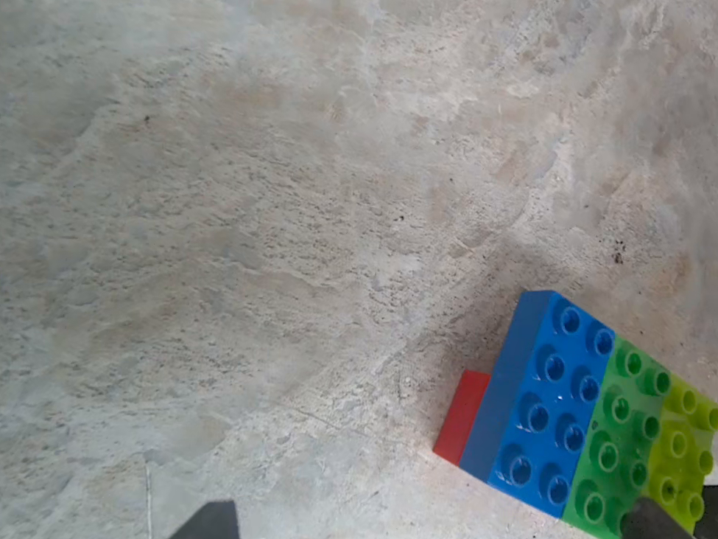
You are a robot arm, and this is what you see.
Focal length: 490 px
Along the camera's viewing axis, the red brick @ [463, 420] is 0.18 m out.
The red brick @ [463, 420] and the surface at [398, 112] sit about 0.11 m from each other.
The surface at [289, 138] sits 0.17 m from the camera.
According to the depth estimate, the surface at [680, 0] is 0.24 m from the camera.
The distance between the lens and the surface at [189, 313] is 0.16 m.
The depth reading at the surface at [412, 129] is 0.19 m.
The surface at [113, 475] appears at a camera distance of 0.15 m.
